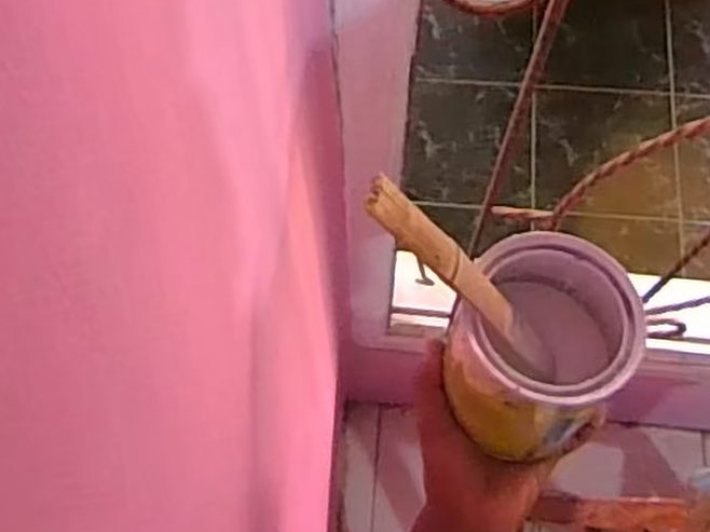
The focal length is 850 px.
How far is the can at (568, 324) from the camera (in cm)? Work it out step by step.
Endpoints: (544, 230), (544, 458)
Actual span ~ 14.4 cm
Span in the image = 458 - 230 = 228 px
Distance = focal length * actual span / span in the image = 850 * 14.4 / 228 = 53.7 cm
